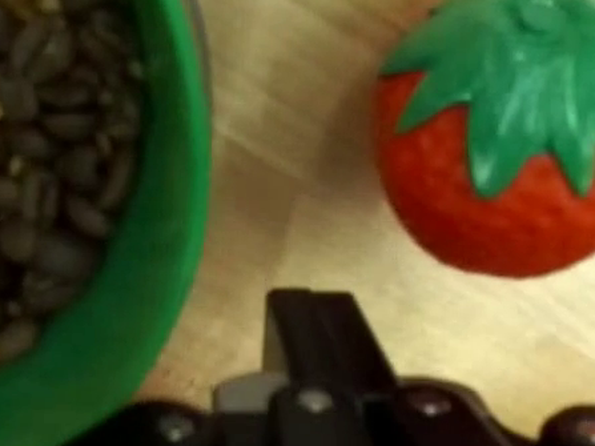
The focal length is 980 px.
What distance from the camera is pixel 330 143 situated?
7.25 inches

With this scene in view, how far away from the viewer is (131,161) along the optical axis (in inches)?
5.52

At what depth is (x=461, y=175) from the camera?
0.460ft

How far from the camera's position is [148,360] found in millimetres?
129

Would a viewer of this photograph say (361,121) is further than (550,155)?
Yes

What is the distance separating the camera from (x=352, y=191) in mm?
188

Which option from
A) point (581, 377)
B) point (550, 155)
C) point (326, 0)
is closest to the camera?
point (550, 155)

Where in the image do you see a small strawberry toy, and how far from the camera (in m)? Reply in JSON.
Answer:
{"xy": [526, 133], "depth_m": 0.137}

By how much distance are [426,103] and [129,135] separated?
0.042 metres

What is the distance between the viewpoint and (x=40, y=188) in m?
0.144

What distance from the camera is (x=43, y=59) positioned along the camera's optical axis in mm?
136

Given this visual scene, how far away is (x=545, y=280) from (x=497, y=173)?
66 mm

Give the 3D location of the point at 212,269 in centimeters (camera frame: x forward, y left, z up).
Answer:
(19.5, 1.7, -0.9)

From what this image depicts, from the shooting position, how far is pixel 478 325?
0.202 m

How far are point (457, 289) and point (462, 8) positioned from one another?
0.069m

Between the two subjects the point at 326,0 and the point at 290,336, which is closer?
the point at 290,336

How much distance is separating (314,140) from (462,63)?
4.8 cm

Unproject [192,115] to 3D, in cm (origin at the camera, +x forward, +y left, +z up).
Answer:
(11.2, 1.2, 1.2)
